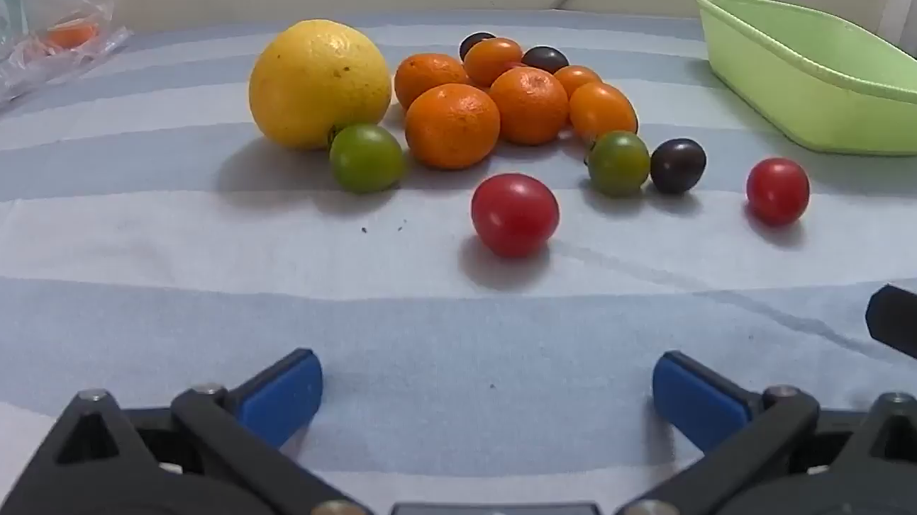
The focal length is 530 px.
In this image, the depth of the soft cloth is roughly seven inches.
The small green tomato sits eight inches from the camera.
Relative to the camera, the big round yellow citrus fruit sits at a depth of eight inches.
